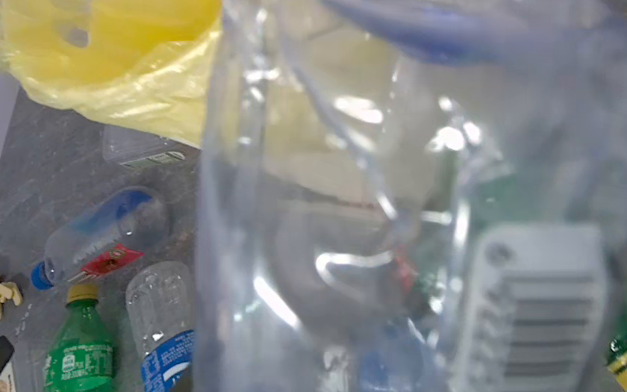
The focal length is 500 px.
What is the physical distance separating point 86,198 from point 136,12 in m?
0.401

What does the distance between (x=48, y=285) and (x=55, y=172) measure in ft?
0.606

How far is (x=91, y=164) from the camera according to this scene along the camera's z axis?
71.6 cm

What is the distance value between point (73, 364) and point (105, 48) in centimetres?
34.4

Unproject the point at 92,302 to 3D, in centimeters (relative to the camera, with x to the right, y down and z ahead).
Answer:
(-23.9, 10.1, 59.9)

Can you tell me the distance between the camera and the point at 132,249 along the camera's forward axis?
571 millimetres

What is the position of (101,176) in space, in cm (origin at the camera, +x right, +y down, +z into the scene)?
(-28.1, -3.1, 69.7)

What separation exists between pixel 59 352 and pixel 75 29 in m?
0.360

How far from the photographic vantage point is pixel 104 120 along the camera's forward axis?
0.768 feet

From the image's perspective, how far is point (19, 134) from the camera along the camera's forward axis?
2.742 ft

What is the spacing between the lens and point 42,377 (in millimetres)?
583

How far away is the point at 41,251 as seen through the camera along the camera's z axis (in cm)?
72.1

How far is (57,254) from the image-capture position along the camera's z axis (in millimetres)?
597

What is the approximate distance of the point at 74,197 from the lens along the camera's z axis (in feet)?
2.346

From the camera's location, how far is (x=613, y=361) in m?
0.320

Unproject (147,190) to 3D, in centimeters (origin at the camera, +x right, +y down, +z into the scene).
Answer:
(-19.9, -1.3, 63.1)

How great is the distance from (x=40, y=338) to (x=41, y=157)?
0.831ft
